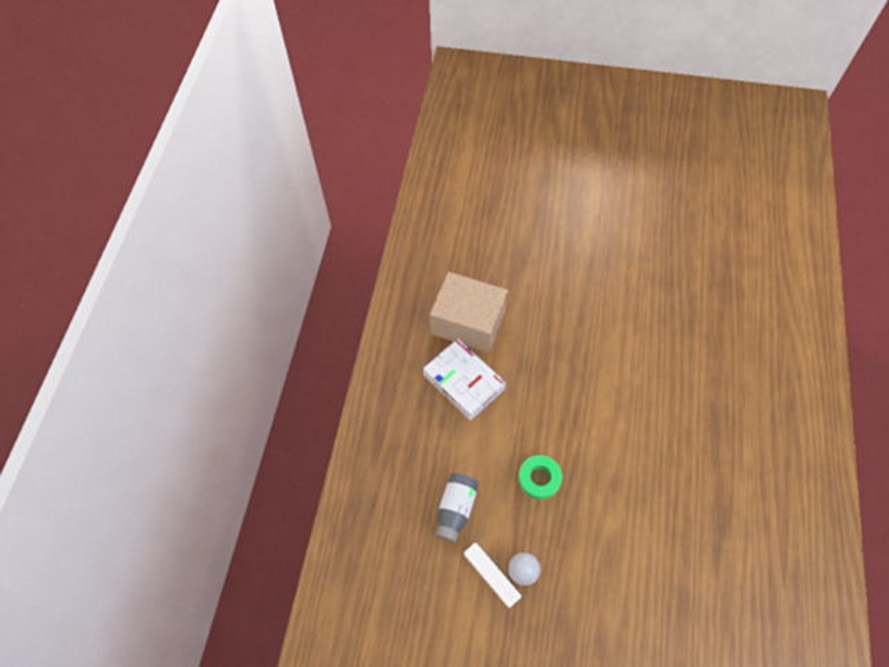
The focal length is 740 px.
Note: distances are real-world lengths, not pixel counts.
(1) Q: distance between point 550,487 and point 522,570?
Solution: 132 millimetres
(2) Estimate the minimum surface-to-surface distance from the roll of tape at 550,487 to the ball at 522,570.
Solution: 83 millimetres
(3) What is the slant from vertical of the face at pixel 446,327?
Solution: 1°
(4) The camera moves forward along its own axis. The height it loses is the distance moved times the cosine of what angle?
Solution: 27°
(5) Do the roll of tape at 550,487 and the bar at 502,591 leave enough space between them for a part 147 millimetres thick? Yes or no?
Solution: No
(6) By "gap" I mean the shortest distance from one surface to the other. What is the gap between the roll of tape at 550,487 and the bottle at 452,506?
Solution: 61 millimetres
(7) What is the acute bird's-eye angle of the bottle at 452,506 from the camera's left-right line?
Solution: 72°
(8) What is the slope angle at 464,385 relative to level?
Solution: 0°
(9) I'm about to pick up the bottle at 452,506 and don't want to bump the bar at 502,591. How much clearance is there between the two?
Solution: 18 millimetres
